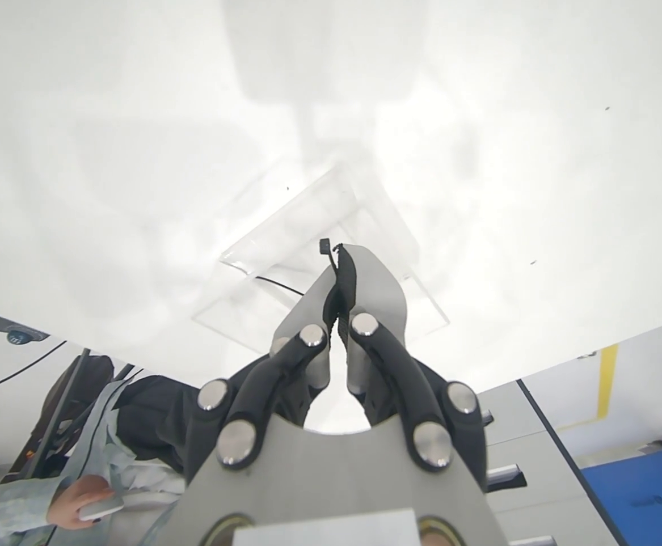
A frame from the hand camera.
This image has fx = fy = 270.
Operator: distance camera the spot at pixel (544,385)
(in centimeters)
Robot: ~189.9 centimeters
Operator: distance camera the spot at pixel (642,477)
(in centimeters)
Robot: ~248.4 centimeters
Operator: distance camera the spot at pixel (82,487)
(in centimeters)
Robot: ~58.4 centimeters
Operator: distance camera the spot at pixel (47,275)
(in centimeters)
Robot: ~14.8 centimeters
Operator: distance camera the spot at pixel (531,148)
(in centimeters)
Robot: ~12.0 centimeters
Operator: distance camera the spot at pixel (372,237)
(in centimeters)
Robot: ~14.8 centimeters
